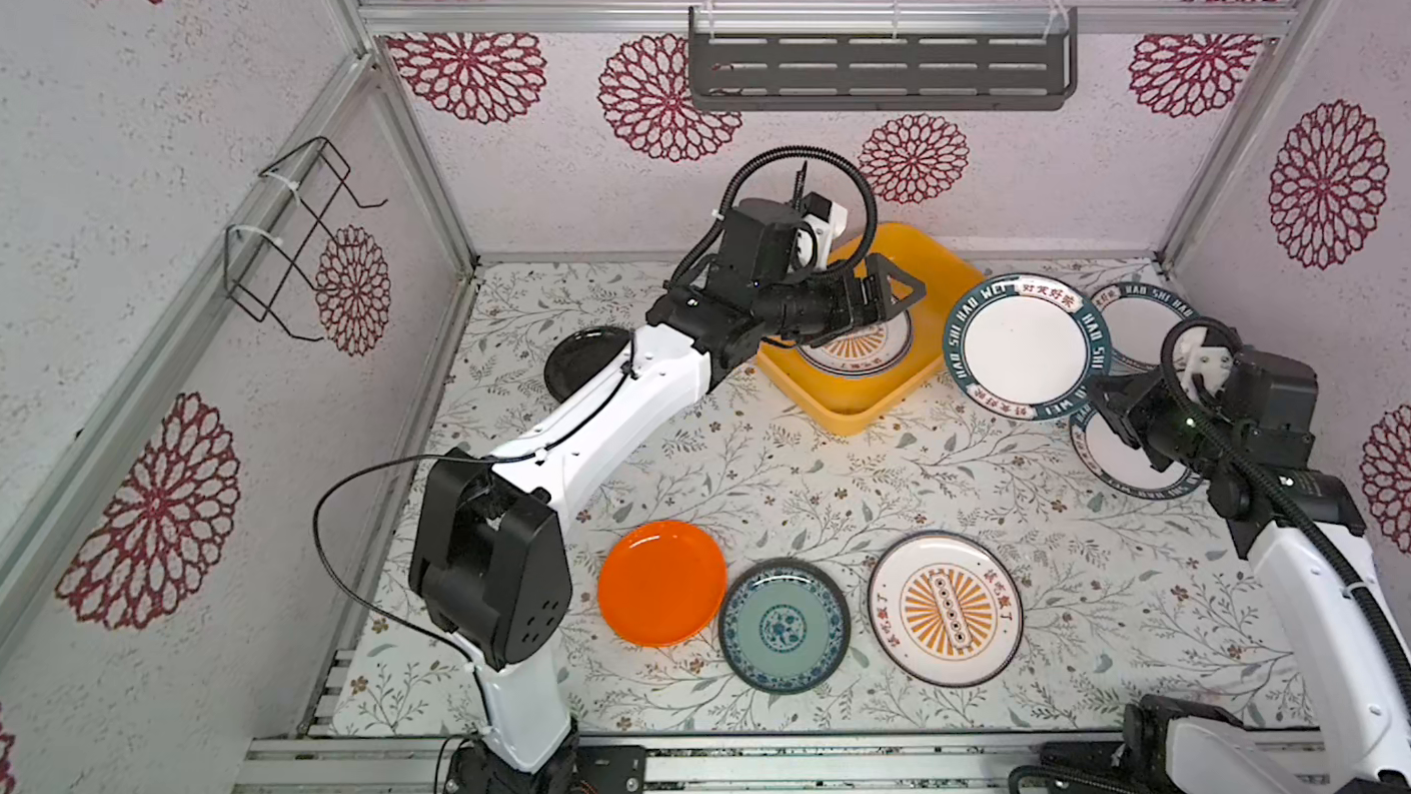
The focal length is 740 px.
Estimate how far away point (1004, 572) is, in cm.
88.7
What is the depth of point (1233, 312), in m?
1.145
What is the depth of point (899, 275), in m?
0.732
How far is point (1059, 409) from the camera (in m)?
0.796
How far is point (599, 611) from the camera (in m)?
0.859
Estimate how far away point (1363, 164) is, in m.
0.880
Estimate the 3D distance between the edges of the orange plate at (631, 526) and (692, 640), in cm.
15.5
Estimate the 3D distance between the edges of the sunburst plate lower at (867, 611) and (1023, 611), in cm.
18.0
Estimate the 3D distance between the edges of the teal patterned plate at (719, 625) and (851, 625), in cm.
15.1
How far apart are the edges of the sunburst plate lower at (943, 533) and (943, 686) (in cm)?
17.1
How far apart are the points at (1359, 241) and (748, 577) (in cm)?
83.4
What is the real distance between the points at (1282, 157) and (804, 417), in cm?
75.0
